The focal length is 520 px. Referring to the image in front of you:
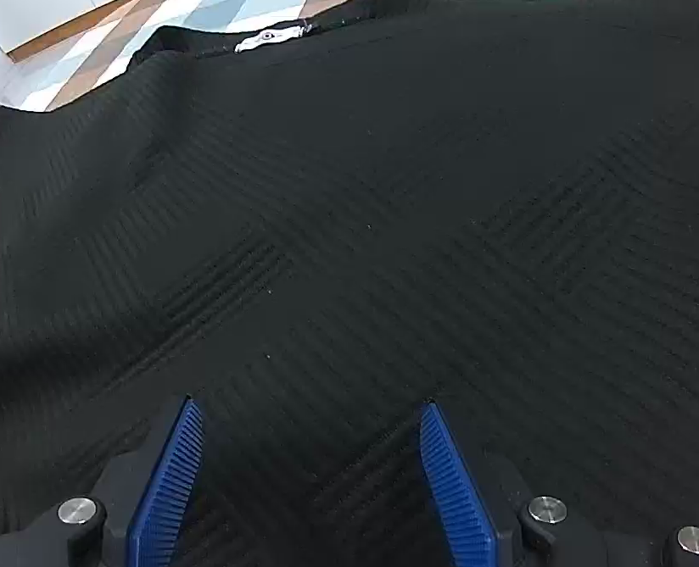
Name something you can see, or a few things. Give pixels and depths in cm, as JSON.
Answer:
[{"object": "black knit sweater", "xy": [372, 241], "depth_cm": 18.3}]

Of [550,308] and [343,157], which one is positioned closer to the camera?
[550,308]

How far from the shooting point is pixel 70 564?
0.194ft

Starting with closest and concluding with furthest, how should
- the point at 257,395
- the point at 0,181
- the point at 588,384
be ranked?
the point at 588,384
the point at 257,395
the point at 0,181

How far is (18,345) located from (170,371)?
86 mm

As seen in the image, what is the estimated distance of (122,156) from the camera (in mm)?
275

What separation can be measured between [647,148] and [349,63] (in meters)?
0.161

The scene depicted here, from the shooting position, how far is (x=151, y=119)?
0.956ft

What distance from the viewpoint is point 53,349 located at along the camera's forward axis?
19.4cm

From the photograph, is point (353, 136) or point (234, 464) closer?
point (234, 464)

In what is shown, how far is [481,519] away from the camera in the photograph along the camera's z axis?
0.249ft

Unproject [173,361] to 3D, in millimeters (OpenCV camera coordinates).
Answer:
(-63, 28, 179)

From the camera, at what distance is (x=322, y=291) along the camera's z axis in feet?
0.581

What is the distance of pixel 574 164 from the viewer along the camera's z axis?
0.176 metres

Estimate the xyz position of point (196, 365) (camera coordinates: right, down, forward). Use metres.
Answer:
(-0.053, 0.029, 0.174)

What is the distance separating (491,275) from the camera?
0.160 metres

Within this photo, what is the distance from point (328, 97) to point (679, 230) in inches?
6.87
